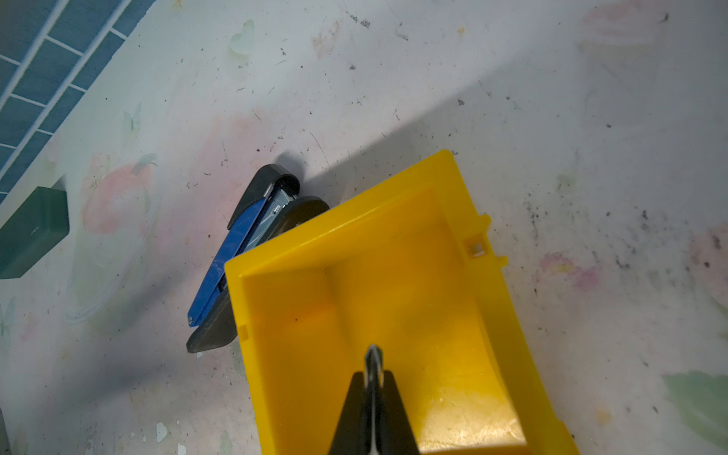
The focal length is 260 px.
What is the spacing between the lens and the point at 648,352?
0.124 meters

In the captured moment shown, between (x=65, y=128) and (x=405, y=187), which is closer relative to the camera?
(x=405, y=187)

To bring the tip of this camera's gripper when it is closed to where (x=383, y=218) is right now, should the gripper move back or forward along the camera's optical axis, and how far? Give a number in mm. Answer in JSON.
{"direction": "forward", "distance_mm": 22}

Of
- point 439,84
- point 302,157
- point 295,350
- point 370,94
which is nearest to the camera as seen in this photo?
point 295,350

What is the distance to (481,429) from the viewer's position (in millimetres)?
145

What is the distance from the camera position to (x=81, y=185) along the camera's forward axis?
1.247 feet

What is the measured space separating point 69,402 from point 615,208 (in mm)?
623

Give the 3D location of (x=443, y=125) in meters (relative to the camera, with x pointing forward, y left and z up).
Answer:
(0.171, -0.049, 0.069)

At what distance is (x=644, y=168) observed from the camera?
129 mm

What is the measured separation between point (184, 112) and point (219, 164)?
3.53 inches

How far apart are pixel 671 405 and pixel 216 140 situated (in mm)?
371

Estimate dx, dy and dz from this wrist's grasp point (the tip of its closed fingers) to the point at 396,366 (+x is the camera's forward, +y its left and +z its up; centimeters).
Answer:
(7.2, -1.9, -2.8)

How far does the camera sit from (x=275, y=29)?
0.786 ft

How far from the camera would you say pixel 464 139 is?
0.165m

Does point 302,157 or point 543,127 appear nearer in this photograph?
point 543,127

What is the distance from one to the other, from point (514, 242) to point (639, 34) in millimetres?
117

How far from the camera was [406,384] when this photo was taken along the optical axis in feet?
0.534

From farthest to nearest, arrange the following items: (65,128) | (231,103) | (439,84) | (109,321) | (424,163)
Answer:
(65,128), (109,321), (231,103), (439,84), (424,163)

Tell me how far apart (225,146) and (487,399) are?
0.963ft

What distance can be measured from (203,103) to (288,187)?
16.8 centimetres

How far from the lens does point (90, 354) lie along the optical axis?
0.337m

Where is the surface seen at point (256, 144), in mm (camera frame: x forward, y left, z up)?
(240, 106, 80)

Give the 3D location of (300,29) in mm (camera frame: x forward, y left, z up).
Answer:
(227, 61, 172)

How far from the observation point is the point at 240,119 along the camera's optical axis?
250 mm

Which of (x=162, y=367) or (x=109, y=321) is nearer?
(x=162, y=367)

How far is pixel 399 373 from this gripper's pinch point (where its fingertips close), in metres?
0.080

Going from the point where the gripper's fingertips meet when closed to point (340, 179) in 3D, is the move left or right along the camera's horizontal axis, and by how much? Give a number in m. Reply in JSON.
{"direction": "left", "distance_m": 0.021}
